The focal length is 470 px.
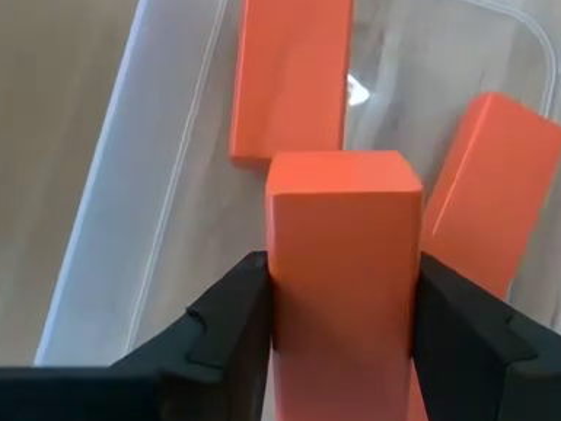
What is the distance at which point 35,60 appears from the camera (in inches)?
5.89

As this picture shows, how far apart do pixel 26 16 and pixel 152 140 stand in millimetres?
56

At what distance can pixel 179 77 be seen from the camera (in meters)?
0.152

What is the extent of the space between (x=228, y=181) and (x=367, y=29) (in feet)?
0.230

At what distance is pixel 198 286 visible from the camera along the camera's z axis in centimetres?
15.2

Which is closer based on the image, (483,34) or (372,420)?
(372,420)

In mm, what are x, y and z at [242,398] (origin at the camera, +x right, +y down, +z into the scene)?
(-6, 28, 72)

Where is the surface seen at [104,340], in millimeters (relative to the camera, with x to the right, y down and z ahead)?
(-55, 40, 150)

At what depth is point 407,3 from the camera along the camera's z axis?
15.9 centimetres

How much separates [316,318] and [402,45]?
10.7cm

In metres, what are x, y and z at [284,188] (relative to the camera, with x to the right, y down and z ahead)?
(0.001, -0.004, 0.088)

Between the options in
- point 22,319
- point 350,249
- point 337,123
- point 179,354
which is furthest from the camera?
point 22,319

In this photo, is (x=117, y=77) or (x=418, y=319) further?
(x=117, y=77)

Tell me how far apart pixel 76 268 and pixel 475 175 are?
0.126 m

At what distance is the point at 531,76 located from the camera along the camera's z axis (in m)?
0.162

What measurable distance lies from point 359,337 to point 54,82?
12.3 centimetres

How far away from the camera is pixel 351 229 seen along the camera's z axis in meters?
0.088

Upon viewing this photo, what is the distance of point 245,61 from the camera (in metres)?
0.126

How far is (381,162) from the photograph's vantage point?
0.101m

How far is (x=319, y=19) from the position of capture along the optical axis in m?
0.126

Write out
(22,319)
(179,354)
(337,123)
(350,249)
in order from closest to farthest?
(179,354) → (350,249) → (337,123) → (22,319)

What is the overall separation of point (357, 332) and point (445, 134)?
0.091 metres

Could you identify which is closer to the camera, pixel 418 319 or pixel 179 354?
pixel 179 354
